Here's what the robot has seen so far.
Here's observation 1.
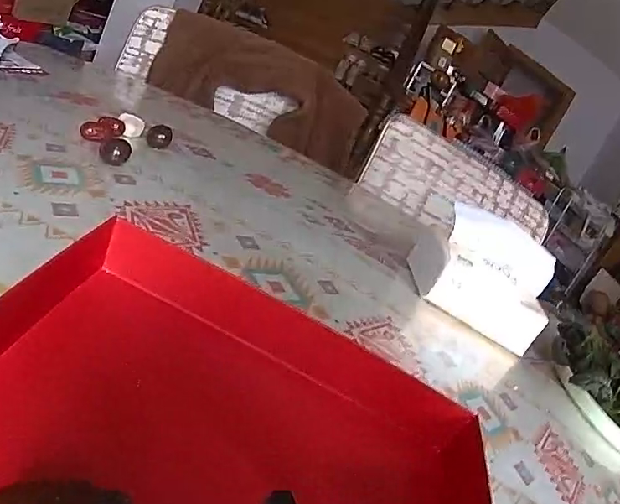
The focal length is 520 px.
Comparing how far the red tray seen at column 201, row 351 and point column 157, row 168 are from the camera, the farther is point column 157, row 168.
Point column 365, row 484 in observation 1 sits 0.23 metres from the camera.
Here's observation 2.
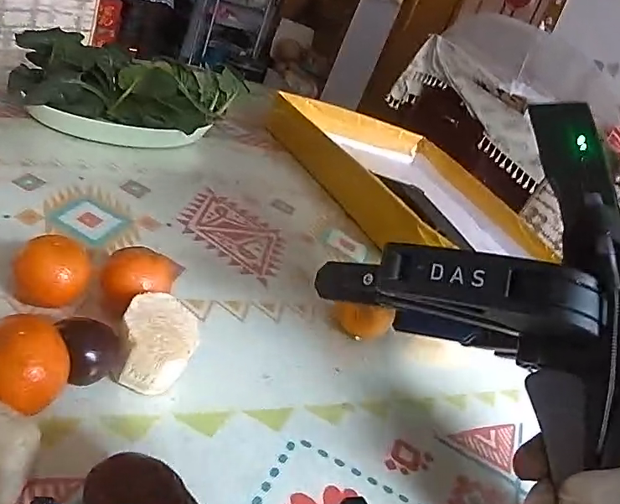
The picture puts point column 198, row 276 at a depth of 0.27 metres.
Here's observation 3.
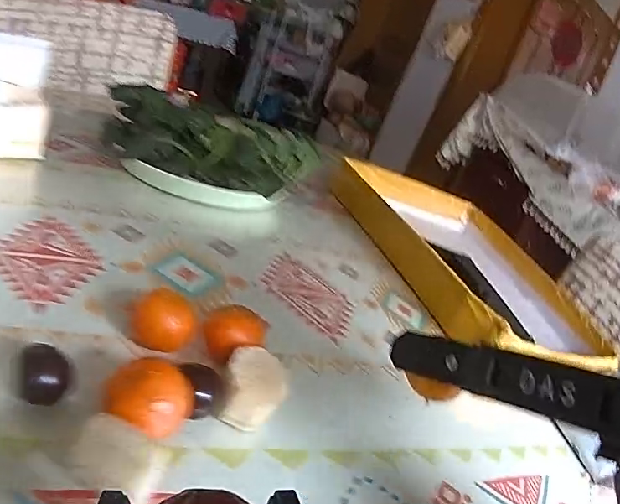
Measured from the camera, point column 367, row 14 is 3.71 metres away.
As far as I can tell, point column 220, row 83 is 4.01 metres from the camera.
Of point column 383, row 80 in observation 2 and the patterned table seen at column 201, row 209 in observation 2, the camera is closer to the patterned table seen at column 201, row 209 in observation 2.
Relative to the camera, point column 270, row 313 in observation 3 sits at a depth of 0.33 metres.
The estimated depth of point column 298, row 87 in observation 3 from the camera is 4.00 metres.
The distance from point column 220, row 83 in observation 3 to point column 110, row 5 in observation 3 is 3.34 metres.
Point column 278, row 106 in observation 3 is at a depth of 3.95 metres.
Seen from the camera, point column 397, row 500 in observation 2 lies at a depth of 0.20 metres.
